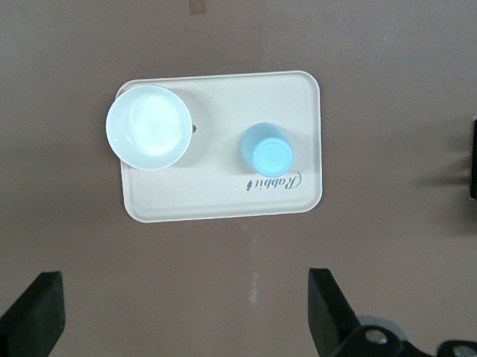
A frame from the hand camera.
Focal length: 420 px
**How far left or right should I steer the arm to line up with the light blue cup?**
right by 7.8 cm

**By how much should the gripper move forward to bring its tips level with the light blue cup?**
about 38.6 cm

